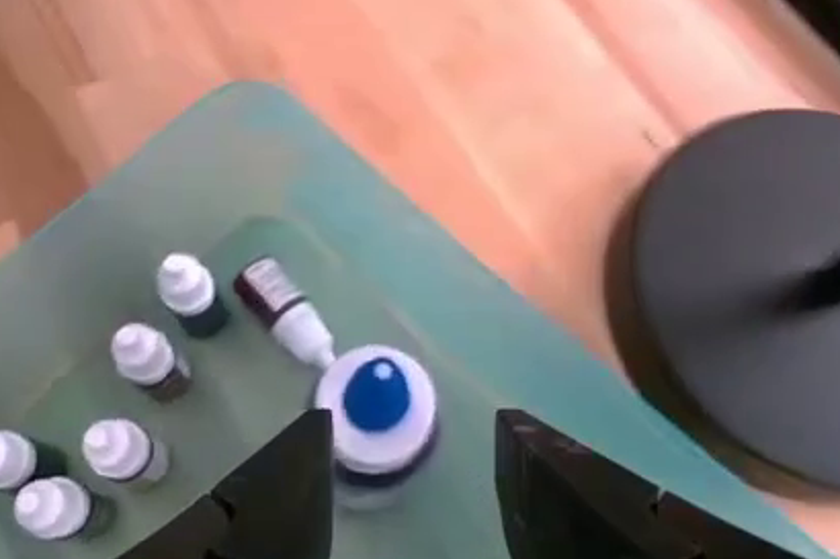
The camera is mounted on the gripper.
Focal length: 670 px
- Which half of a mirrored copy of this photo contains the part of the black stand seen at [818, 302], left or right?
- Left
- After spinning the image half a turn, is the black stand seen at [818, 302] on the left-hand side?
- Yes
